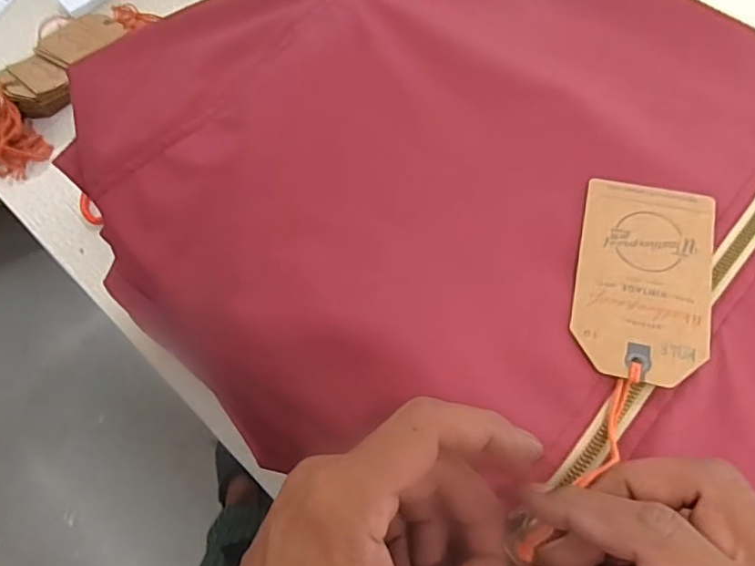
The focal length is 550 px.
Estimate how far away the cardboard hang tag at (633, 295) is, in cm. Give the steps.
Endpoints: (641, 185), (641, 381)
True size ≈ 9.3 cm
Apparent size = 381 - 185 = 196 px
Distance from the camera = focal length × true size / apparent size = 550 × 9.3 / 196 = 26.1 cm
